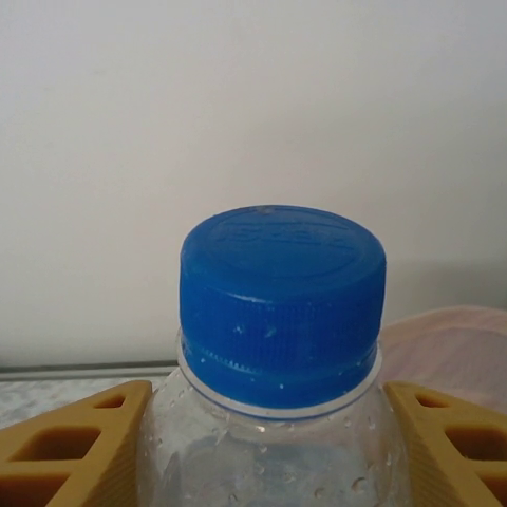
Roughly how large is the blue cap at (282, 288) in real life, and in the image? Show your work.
Physical span ≈ 4.1 cm
Edges: (282, 206), (282, 408)
Span in pixels = 408 - 206 = 202 px
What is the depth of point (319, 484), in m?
0.073
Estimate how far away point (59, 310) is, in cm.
68.7
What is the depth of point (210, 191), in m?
0.519
